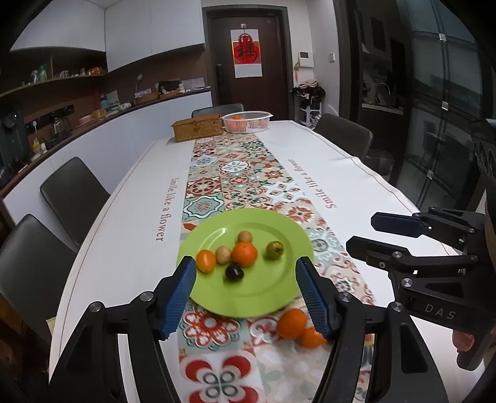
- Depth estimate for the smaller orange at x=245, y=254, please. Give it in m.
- Looks like 0.276 m.
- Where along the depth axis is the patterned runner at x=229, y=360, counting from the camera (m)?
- Depth: 0.181 m.
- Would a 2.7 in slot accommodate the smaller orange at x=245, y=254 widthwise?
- Yes
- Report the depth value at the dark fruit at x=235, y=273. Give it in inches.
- The dark fruit at x=235, y=273 sits about 10.2 in away.
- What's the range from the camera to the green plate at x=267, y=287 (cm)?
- Looks like 25.7 cm.
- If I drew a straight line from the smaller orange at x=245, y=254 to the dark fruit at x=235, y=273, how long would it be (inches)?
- It comes to 1.3 in.
